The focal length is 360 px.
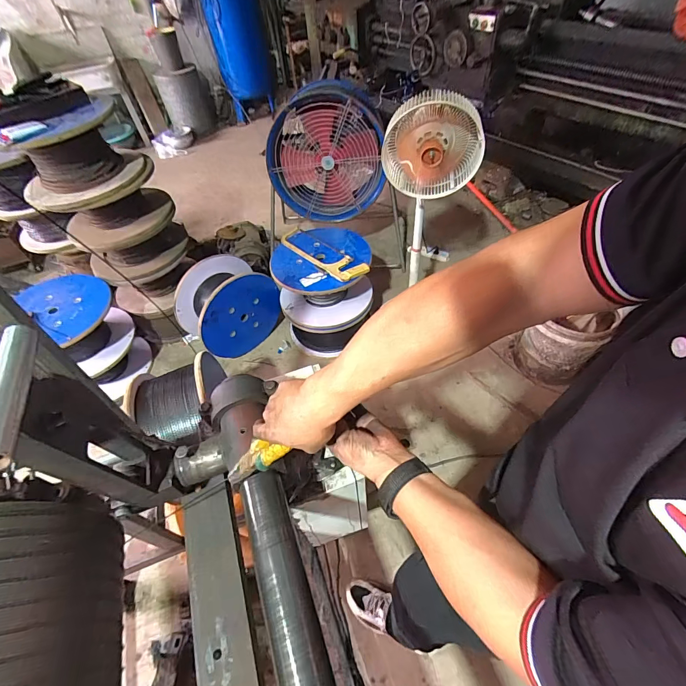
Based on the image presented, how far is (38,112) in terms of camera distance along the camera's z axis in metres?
1.137

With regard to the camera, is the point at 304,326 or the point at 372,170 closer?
the point at 304,326

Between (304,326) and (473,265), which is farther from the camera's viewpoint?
(304,326)

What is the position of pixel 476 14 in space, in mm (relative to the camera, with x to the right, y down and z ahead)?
(602, -1485, 1629)

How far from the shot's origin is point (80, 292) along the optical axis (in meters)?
1.428

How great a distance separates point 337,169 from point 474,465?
139.3 cm

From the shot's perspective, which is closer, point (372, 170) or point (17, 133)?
point (17, 133)

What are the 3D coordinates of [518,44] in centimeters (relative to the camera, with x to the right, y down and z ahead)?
(78.7, -133.5, 161.2)

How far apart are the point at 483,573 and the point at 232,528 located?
1.391 feet

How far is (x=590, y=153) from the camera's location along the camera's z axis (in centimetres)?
214.0

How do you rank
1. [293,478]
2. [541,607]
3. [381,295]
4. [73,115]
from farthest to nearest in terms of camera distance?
[381,295] > [73,115] > [293,478] > [541,607]

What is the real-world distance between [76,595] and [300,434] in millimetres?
354

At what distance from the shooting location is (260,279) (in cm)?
151.9

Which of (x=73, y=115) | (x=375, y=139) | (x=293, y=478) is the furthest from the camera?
(x=375, y=139)

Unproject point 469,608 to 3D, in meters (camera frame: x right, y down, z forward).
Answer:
(0.114, 0.239, 0.324)

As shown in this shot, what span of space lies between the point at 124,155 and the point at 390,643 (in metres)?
1.895

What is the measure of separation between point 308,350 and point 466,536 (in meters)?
1.321

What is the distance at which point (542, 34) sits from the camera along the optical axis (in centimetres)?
153.6

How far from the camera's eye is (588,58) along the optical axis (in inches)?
57.49

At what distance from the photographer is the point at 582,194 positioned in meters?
2.208

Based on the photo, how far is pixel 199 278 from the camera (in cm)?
154.0

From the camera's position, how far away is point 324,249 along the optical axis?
148.8cm

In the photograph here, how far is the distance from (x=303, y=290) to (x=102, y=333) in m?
0.919
